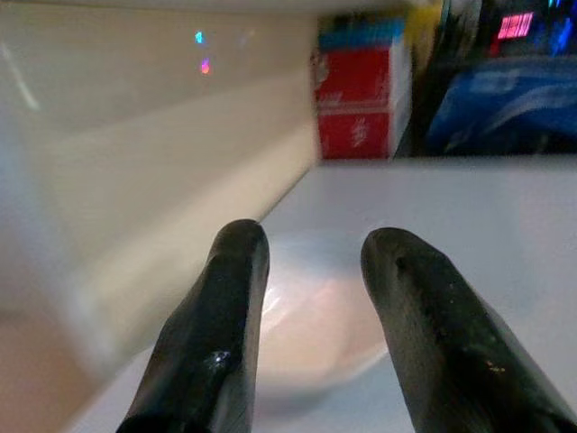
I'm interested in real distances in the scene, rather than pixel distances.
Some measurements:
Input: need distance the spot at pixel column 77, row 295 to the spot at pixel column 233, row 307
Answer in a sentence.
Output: distance from the spot at pixel column 77, row 295 to the spot at pixel column 233, row 307 is roughly 25.9 cm
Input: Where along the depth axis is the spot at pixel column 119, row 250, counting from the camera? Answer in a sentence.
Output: The spot at pixel column 119, row 250 lies at roughly 30.4 cm from the camera.
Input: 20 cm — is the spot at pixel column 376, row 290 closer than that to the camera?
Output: yes
